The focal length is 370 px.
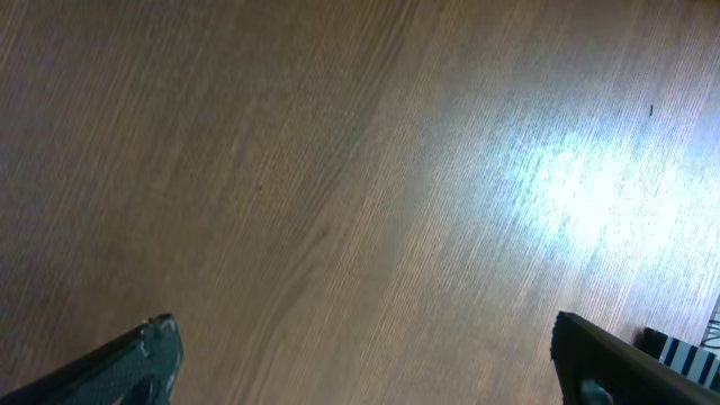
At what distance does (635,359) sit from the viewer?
2.69 inches

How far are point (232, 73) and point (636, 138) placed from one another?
0.369 m

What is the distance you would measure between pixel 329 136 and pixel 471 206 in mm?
138

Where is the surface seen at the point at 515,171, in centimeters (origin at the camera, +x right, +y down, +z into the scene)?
(14.2, -2.6, 32.5)

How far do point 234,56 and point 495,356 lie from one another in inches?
13.47

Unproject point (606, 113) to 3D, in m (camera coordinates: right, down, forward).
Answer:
(0.232, -0.082, 0.335)

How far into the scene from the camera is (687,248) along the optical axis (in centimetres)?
34.9

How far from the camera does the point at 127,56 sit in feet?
0.938

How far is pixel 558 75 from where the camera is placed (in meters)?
0.329

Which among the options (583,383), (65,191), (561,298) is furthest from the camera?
(561,298)

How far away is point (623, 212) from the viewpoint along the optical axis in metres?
0.339

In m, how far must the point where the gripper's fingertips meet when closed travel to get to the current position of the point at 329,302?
0.220

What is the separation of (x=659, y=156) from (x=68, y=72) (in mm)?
519

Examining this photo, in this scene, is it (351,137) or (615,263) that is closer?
(351,137)

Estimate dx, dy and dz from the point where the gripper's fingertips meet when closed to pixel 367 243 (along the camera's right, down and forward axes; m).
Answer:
(0.009, 0.001, 0.216)

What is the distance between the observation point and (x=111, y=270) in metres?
0.288

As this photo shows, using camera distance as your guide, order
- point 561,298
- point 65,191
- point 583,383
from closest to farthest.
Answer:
point 583,383
point 65,191
point 561,298

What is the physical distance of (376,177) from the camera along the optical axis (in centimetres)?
31.1

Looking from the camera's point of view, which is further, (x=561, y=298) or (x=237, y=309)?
(x=561, y=298)

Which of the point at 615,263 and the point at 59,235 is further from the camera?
the point at 615,263

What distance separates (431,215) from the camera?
12.47 inches

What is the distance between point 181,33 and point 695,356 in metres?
0.534

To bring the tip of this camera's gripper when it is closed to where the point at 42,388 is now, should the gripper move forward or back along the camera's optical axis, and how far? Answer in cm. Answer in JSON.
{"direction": "back", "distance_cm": 3.4}

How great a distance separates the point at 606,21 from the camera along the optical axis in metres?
0.333

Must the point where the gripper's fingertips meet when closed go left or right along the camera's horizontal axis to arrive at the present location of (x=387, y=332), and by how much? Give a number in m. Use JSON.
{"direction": "right", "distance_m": 0.027}

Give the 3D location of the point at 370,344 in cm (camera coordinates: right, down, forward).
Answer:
(1.2, 12.3, 31.2)
